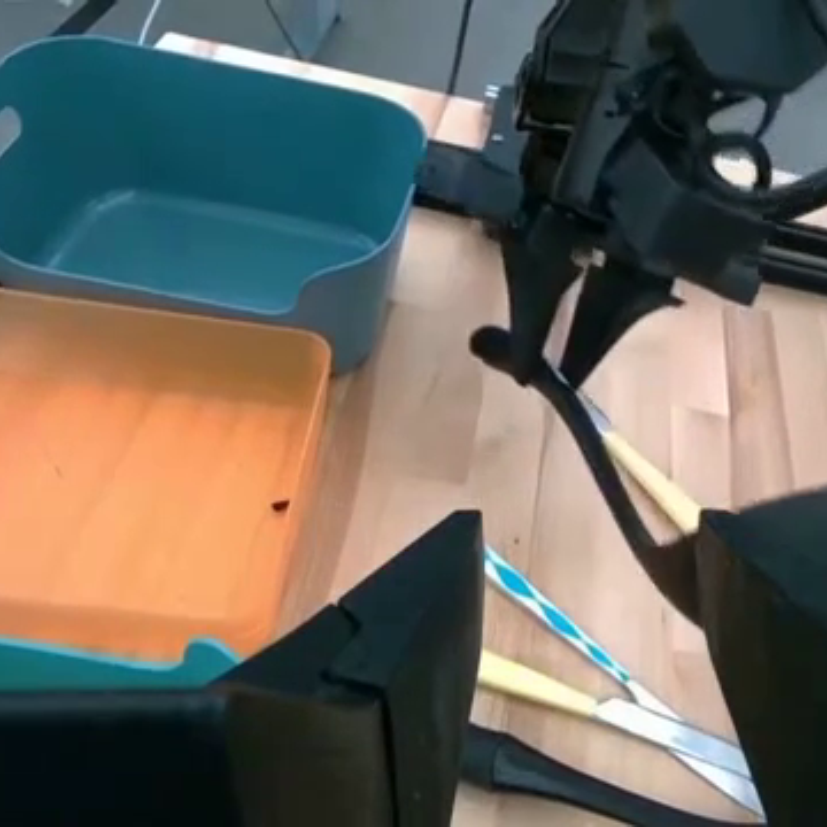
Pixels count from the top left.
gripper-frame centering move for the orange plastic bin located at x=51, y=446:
left 30 cm and down 11 cm
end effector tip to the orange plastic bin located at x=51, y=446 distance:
45 cm
